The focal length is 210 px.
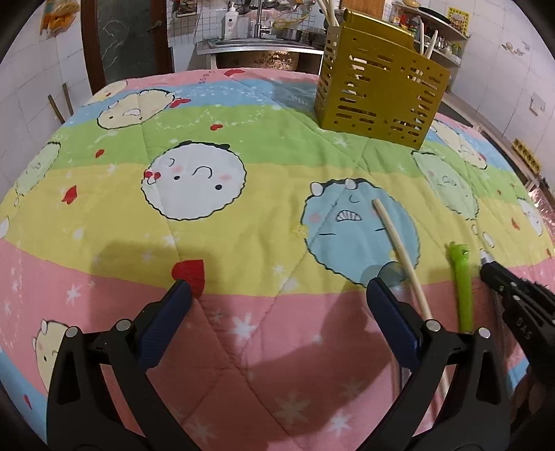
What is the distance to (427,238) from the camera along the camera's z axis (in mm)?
147

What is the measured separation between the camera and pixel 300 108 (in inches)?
10.03

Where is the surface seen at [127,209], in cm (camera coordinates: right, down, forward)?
(-11.8, -0.9, 13.8)

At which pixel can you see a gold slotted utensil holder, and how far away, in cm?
(380, 92), 19.1 cm

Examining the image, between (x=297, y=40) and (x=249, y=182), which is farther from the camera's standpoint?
(x=297, y=40)

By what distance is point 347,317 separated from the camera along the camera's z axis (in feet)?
0.358

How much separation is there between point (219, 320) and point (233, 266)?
34 millimetres

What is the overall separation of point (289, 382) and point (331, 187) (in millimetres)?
144

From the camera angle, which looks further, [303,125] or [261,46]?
[261,46]

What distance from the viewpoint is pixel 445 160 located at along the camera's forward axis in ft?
0.770

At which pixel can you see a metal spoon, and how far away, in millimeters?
(390, 272), 128 millimeters

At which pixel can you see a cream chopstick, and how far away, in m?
[402, 258], 0.133 m

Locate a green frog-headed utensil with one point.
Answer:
(463, 288)

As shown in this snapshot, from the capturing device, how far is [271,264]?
0.127m

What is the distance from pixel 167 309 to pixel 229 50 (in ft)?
3.286

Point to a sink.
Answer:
(256,43)

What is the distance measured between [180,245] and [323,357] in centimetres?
10.8

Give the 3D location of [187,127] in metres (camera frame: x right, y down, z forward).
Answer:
(-0.103, -0.106, 0.211)

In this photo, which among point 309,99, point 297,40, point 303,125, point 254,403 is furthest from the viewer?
point 297,40

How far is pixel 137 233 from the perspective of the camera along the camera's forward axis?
0.420 feet

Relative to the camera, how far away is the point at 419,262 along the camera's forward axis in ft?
0.437

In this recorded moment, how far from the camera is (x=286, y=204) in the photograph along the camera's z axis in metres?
0.157
